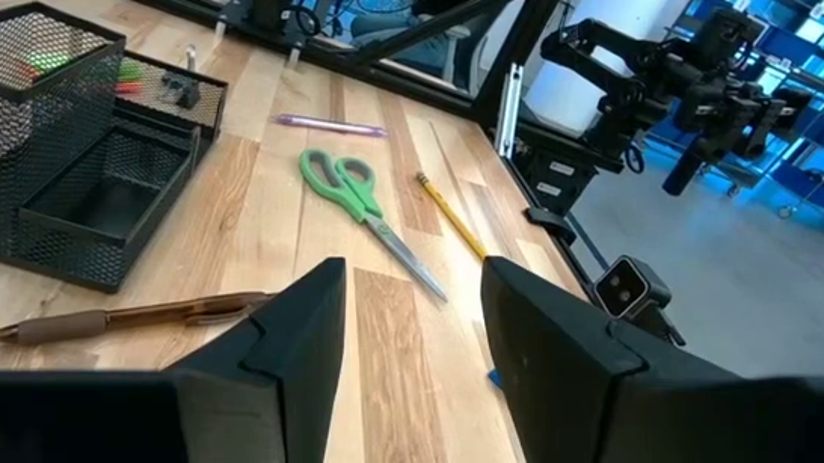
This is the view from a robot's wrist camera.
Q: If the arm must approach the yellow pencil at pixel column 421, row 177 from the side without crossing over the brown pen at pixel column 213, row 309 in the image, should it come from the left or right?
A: Right
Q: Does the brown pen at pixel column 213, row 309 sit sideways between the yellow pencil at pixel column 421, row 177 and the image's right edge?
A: No
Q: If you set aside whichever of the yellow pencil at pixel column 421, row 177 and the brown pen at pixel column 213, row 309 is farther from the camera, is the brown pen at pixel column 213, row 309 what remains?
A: Yes
